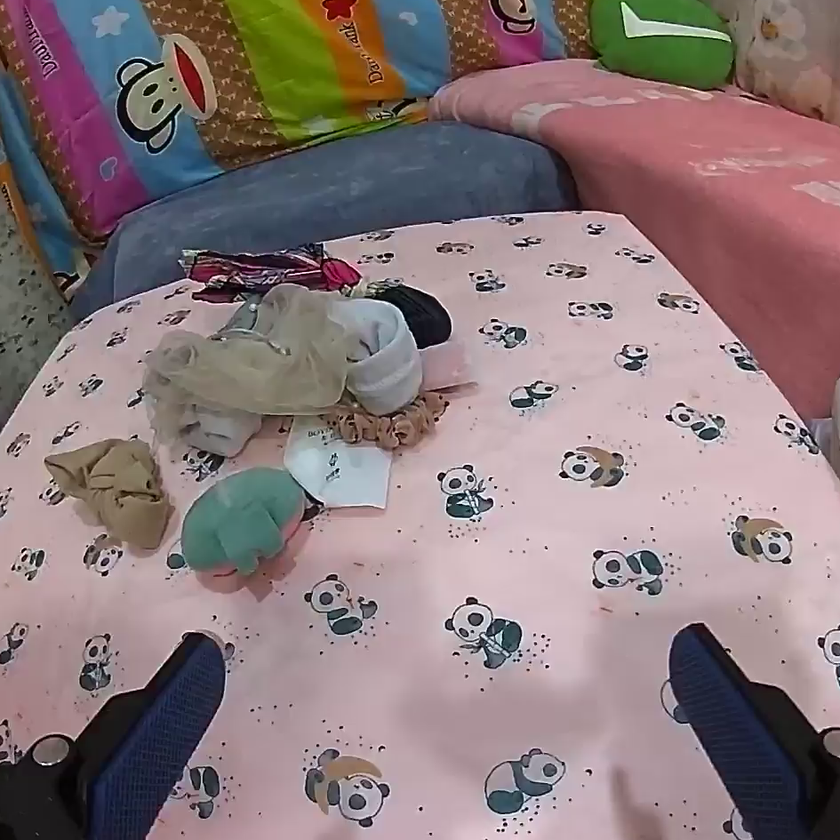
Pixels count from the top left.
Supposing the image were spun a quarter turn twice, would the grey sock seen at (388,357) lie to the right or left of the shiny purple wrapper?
left
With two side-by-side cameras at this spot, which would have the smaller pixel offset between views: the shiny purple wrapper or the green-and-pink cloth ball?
the shiny purple wrapper
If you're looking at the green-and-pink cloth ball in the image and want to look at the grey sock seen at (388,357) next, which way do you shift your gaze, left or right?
right
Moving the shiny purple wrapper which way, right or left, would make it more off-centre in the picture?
left
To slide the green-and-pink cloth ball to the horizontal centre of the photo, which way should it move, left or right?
right
